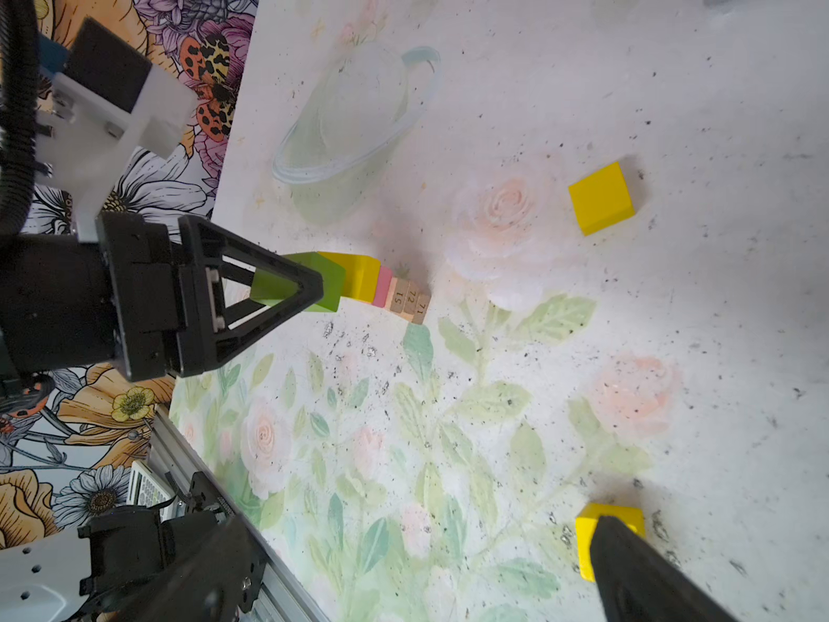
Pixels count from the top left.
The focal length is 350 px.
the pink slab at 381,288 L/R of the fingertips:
left
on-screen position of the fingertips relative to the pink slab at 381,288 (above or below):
below
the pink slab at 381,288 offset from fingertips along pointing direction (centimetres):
19
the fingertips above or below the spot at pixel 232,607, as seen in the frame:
above
